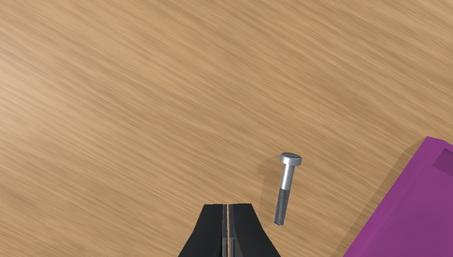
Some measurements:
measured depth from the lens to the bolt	17.2 centimeters.
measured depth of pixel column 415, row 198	17.8 centimeters.
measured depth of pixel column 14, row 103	18.2 centimeters.
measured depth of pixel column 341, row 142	17.7 centimeters.
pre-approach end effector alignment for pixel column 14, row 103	16.6 centimeters left; 5.3 centimeters up.
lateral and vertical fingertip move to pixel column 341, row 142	8.6 centimeters right; 2.4 centimeters up.
